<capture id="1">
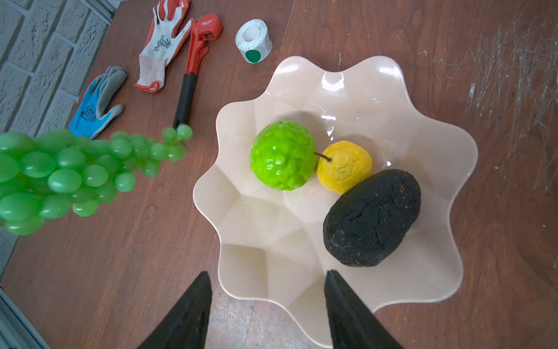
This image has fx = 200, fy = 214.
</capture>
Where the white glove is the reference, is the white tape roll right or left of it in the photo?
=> Right.
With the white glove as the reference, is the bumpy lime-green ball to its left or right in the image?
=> Right.
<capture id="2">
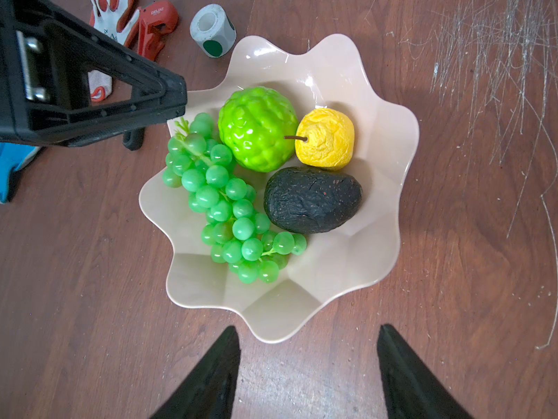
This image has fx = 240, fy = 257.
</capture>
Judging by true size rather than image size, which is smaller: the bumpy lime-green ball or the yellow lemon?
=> The yellow lemon.
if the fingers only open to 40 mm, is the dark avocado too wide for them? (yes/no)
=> Yes.
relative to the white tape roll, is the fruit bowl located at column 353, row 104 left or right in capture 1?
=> Right.
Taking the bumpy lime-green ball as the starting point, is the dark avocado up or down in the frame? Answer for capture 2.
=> Down.
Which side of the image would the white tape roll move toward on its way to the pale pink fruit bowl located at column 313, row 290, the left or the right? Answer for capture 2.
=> Right.
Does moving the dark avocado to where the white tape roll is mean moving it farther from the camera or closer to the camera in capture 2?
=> Farther.
